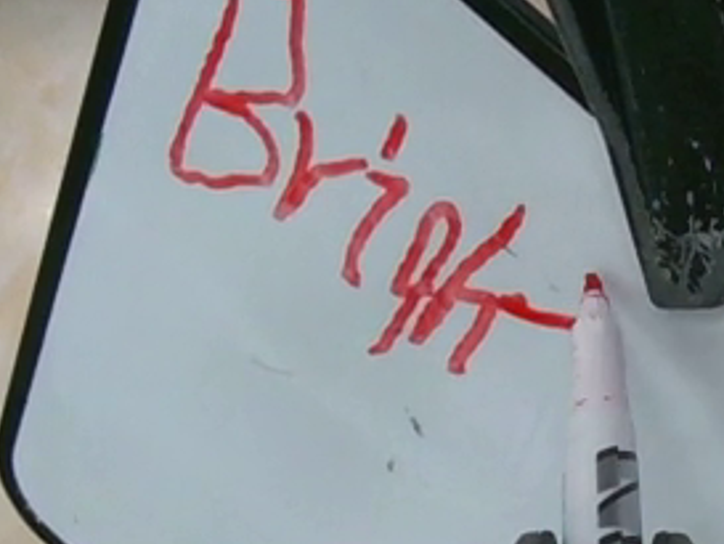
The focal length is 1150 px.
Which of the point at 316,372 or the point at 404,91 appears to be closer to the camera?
the point at 404,91

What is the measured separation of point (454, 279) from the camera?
0.207 m

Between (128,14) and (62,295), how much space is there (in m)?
0.075

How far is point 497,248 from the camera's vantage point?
198 millimetres

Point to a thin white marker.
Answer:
(605, 449)

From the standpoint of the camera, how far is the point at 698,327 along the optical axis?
178 millimetres

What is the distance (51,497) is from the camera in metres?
0.318

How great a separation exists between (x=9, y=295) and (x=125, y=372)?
11.1 centimetres

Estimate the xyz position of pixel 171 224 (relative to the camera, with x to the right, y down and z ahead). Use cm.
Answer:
(-3.6, -0.9, 24.8)

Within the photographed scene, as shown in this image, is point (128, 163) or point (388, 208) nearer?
point (388, 208)

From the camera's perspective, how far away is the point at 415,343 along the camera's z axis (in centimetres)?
21.8

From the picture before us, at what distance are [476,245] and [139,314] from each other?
3.66 inches

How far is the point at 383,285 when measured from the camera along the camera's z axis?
218 mm

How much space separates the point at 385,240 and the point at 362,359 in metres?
0.027

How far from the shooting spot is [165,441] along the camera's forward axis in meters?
0.278

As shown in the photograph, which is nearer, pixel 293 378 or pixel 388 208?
pixel 388 208

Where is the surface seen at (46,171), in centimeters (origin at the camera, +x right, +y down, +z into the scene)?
(-9.2, -2.9, 38.5)

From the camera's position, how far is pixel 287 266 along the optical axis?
0.231 m
